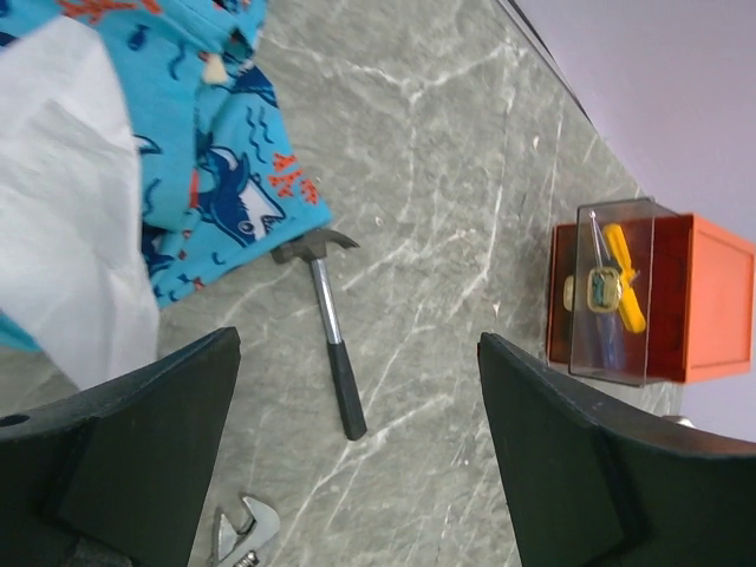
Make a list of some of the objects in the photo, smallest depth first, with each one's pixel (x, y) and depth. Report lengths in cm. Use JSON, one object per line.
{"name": "white cloth", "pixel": [73, 275], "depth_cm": 20.6}
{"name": "blue shark print cloth", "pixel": [223, 184], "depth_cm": 29.1}
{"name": "silver adjustable wrench", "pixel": [232, 547], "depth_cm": 30.3}
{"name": "hammer with black handle", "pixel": [311, 247], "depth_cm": 32.6}
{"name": "yellow handled tool", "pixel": [632, 317], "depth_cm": 38.9}
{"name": "orange box", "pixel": [698, 286], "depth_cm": 44.6}

